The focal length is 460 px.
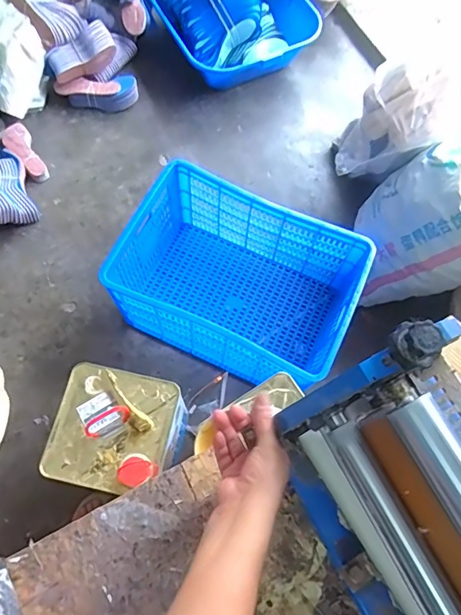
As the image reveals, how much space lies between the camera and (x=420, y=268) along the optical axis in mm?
1182

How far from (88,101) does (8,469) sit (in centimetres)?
126.1

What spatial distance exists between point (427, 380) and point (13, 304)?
1256 millimetres

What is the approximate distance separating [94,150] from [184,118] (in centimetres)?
35.6

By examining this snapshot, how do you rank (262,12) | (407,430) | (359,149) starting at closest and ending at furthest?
(407,430)
(359,149)
(262,12)

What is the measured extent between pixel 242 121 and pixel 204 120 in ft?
0.474

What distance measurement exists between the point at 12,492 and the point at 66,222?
83.0 centimetres

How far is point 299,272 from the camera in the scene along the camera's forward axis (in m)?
1.440

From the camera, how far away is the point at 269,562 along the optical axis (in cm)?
56.2

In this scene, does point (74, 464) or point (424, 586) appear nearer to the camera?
point (424, 586)

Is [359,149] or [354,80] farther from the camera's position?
[354,80]

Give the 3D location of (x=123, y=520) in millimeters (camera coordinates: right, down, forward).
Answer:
(-133, 265, 570)

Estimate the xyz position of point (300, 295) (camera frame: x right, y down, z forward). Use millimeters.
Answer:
(223, -36, 1451)

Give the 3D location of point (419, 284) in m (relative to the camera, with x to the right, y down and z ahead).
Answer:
(0.512, -0.064, 1.242)

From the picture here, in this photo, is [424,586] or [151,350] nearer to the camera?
[424,586]

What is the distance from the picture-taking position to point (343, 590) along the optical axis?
55.0cm

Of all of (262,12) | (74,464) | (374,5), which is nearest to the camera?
(74,464)

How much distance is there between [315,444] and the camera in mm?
522

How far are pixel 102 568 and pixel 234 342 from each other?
2.247 ft

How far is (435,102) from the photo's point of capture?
45.65 inches

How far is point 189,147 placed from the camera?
166.7 centimetres

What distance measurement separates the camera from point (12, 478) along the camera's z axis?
122.0 cm

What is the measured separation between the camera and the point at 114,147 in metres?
1.624
